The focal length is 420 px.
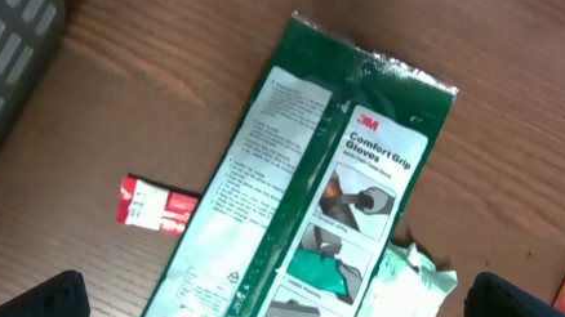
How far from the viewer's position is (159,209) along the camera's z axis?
0.31 metres

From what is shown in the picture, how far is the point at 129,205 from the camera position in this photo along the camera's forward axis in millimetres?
306

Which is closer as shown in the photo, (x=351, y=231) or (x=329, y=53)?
(x=351, y=231)

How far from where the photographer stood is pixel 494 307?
8.4 centimetres

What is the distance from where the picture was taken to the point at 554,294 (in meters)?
0.35

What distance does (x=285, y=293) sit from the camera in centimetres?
29.1

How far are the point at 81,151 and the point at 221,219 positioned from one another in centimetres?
11.7

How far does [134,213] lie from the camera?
1.004 feet

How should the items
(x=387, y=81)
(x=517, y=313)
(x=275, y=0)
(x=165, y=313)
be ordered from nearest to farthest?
(x=517, y=313)
(x=165, y=313)
(x=387, y=81)
(x=275, y=0)

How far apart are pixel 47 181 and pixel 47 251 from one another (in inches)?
2.00

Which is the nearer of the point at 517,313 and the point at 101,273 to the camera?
the point at 517,313

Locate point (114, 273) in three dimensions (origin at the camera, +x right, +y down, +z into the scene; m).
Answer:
(-0.122, 0.083, 0.302)

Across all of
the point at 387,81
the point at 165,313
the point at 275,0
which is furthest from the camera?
the point at 275,0

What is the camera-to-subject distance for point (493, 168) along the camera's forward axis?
1.150ft

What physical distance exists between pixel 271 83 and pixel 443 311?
0.22 m

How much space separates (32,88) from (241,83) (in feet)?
0.51

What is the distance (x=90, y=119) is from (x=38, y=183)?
6.0 cm

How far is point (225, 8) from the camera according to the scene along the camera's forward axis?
1.091 ft

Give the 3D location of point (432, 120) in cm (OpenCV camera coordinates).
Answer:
(11.3, -2.9, 31.6)

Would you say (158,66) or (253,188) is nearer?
(253,188)

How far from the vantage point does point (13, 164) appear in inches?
11.80

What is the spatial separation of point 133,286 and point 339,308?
148 millimetres

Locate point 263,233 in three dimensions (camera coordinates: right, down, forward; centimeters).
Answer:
(-1.3, 5.2, 29.3)
